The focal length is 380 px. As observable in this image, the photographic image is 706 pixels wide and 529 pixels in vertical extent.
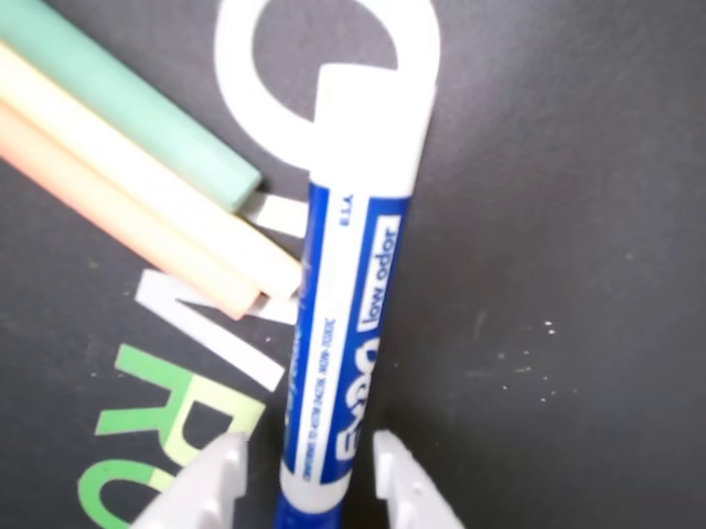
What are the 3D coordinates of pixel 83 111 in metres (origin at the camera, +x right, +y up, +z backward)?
(-0.047, 0.028, -0.067)

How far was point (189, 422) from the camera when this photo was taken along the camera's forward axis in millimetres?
102

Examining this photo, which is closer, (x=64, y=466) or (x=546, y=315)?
(x=546, y=315)

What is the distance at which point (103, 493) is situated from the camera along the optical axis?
4.50 inches

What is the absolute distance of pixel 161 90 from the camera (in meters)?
0.07

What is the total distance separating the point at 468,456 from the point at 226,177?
0.09 metres

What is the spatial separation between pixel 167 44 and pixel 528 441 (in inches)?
4.65

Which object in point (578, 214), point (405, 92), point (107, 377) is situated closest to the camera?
point (405, 92)

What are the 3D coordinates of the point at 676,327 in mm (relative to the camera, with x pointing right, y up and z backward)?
(71, -13, -84)

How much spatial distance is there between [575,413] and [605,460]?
1.9 centimetres

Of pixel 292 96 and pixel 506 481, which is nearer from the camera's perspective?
pixel 292 96

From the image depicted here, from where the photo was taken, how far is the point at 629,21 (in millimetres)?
63

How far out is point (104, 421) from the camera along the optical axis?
10.3 cm

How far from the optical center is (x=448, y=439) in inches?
3.88

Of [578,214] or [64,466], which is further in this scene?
[64,466]

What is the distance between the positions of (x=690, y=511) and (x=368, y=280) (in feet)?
0.40

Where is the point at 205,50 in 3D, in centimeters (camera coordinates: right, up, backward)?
(-2.6, 3.9, -6.9)

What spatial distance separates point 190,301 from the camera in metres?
0.09

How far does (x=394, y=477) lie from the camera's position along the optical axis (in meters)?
0.08

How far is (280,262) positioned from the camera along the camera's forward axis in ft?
0.25

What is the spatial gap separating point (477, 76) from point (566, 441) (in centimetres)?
8.9

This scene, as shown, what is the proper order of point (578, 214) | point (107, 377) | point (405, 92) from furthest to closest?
point (107, 377)
point (578, 214)
point (405, 92)

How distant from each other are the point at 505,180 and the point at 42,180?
0.09 meters
